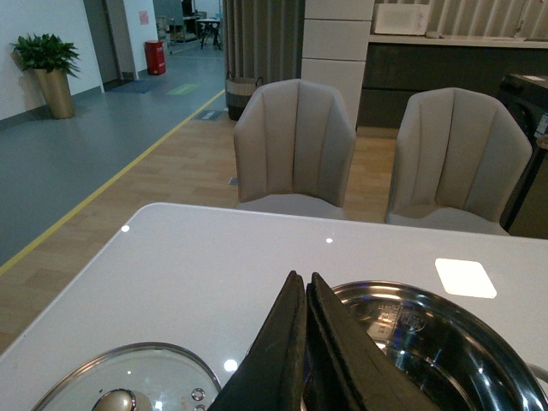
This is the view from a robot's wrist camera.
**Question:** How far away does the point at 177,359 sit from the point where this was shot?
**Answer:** Approximately 47.2 centimeters.

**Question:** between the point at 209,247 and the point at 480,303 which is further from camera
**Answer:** The point at 209,247.

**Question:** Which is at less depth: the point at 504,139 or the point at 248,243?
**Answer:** The point at 248,243.

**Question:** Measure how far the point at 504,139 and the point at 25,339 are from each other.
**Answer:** Approximately 138.7 centimeters.

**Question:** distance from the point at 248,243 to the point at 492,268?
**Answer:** Approximately 48.3 centimeters.

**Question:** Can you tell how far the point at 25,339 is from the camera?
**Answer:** Approximately 49.6 centimeters.

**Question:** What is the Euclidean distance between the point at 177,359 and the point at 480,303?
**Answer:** Approximately 50.1 centimeters.

